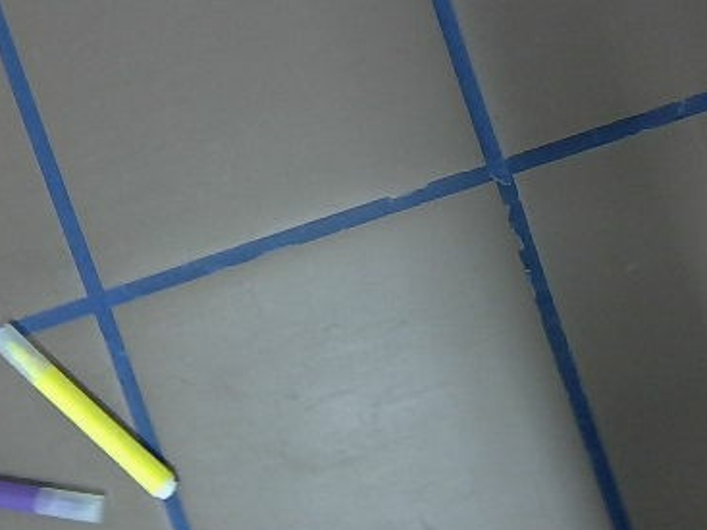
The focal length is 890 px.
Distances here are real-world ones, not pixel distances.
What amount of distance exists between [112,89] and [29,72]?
0.05m

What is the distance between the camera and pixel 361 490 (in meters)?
0.51

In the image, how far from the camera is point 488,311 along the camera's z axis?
49.3 centimetres

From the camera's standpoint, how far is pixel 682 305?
480 mm

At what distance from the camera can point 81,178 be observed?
1.681 feet

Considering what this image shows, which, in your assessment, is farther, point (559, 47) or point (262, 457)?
point (262, 457)

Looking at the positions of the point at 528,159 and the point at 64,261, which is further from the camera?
the point at 64,261

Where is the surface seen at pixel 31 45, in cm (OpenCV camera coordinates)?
(-17.9, -12.3, 50.7)

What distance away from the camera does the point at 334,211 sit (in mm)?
497

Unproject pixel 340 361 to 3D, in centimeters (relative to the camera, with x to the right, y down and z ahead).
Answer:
(-0.7, 5.4, 50.6)

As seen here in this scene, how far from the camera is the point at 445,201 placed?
48.9cm

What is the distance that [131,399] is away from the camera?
0.52 meters

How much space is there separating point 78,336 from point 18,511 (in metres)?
0.11

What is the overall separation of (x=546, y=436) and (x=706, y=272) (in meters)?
0.13

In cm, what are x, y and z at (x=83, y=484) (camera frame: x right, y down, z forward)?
(-15.5, 12.6, 53.2)

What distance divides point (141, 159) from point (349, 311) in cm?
14.4

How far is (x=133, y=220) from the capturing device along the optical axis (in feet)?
1.68

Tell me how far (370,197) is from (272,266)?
6.8 centimetres

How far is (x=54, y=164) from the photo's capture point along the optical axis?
1.684 ft

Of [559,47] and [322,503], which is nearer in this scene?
[559,47]

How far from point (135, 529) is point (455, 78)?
1.036ft
